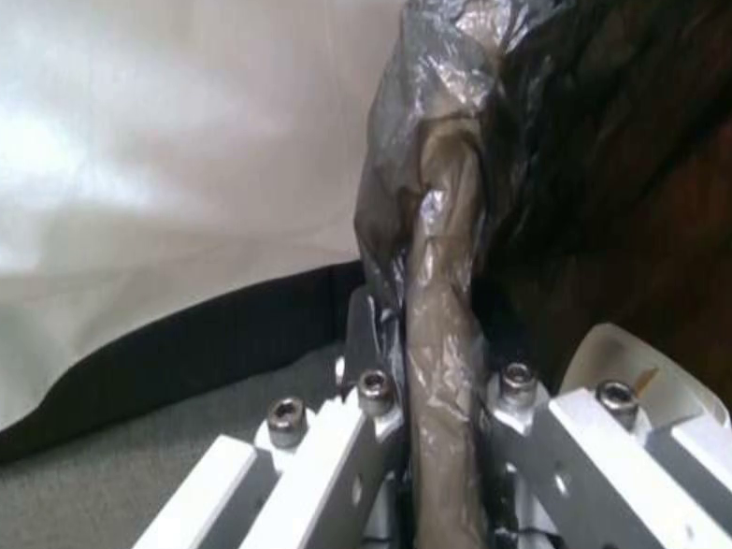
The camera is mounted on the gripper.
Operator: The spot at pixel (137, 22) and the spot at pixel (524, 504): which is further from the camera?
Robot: The spot at pixel (137, 22) is more distant.
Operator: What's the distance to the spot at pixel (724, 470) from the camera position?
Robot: That's 2.8 inches.
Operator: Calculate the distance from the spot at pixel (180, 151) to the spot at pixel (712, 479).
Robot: Roughly 6.8 inches.
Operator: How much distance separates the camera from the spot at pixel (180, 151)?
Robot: Depth: 6.8 inches.
